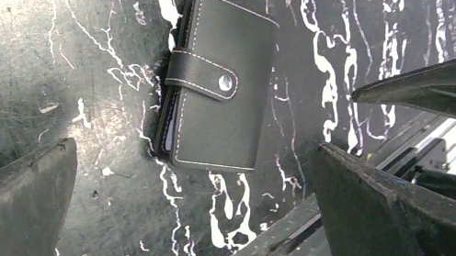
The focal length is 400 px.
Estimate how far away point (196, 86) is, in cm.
22.6
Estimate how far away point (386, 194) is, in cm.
9.3
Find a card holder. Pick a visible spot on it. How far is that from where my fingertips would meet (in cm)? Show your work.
Where the fingertips would meet: at (192, 150), depth ≈ 14.9 cm
Card holder: at (207, 136), depth ≈ 23.6 cm
Forward = object depth - fingertip depth = 23.6 - 14.9 = 8.7 cm
Right of the fingertips ≈ 0.7 cm
Down from the fingertips ≈ 0.2 cm
Straight-line distance = √(forward² + right² + down²) = √(8.7² + 0.7² + 0.2²) = 8.7 cm
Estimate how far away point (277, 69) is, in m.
0.301
